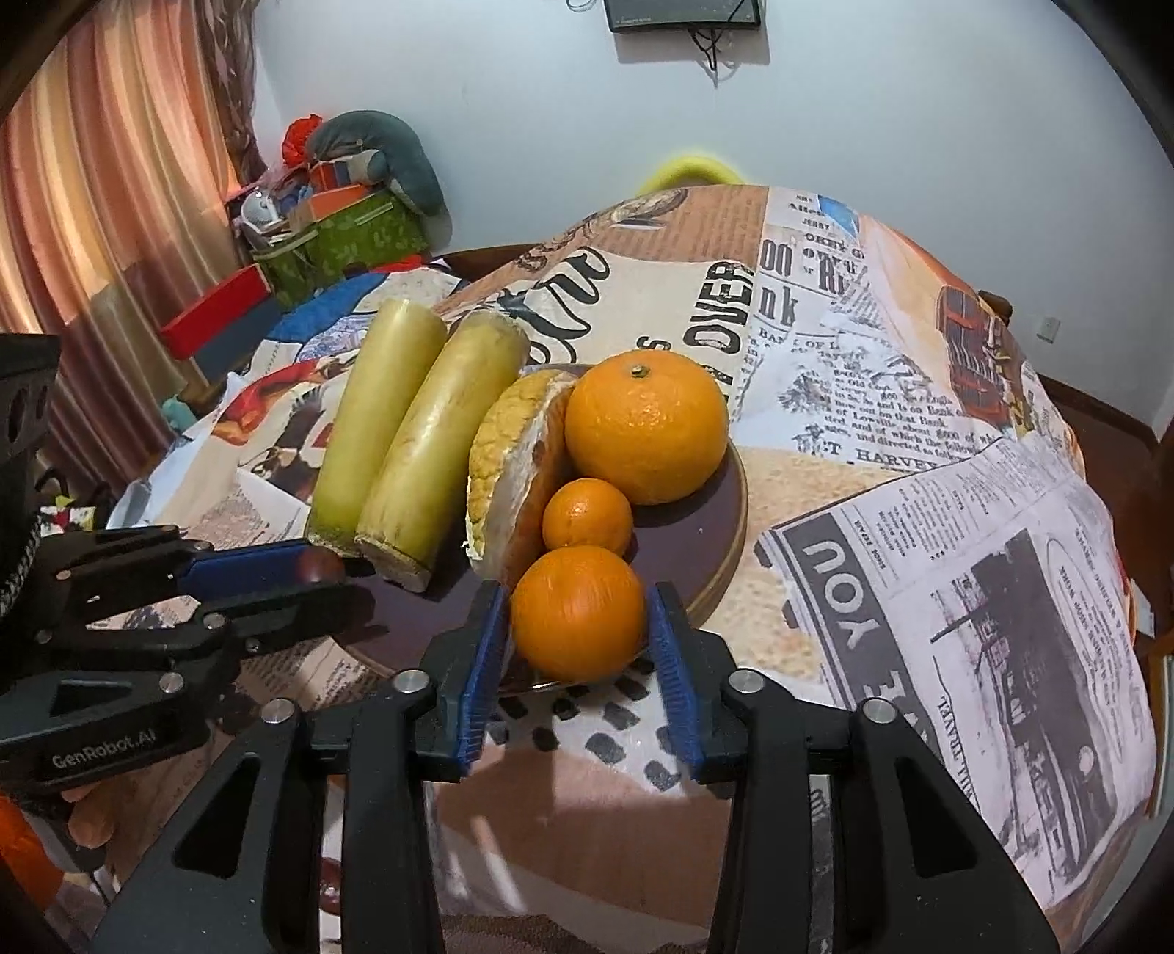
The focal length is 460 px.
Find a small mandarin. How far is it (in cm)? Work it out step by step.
Position in the image: (588, 514)
Endpoints: (543, 513), (633, 518)
Size in the image = √((633 - 543)² + (518 - 513)²) = 90 px
Actual size ≈ 3.2 cm
Distance from the camera = focal length · actual size / size in the image = 460 · 3.2 / 90 = 16.4 cm
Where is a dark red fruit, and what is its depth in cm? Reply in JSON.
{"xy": [321, 566], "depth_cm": 14.5}
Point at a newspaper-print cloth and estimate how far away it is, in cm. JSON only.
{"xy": [918, 514], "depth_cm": 15.7}
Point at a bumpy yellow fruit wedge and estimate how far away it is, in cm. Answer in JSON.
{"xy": [507, 456], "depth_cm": 14.0}
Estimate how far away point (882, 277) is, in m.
0.335
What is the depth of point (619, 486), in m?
0.169
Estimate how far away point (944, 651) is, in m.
0.118
